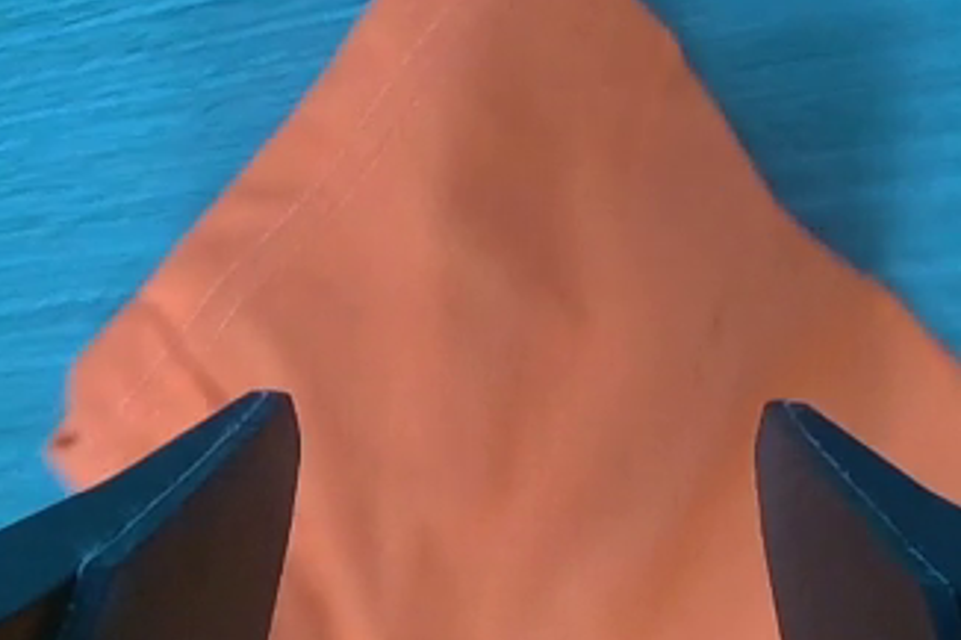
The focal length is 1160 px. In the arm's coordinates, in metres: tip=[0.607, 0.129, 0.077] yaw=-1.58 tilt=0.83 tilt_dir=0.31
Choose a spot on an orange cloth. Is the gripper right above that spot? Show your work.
Orange cloth: at (514, 266)
Where the gripper would land: (619, 358)
Gap right in the picture: about -0.018 m
Gap up in the picture: about 0.015 m
Picture right, in the arm's axes = (cos(yaw), sin(yaw)) = (cos(-1.58), sin(-1.58)) = (-0.009, -1.000)
Picture up, in the arm's axes = (-sin(yaw), cos(yaw)) = (1.000, -0.009)
Move = gap right * picture right + gap up * picture up = -0.018 * (-0.009, -1.000) + 0.015 * (1.000, -0.009) = (0.015, 0.018) m
Goal = tip + move = (0.607, 0.129) + (0.015, 0.018) = (0.622, 0.147) m
Distance to move = sqrt(0.015^2 + 0.018^2) = 0.023 m
Lined up (within 0.02 m)? 0.023 >= 0.02, so no
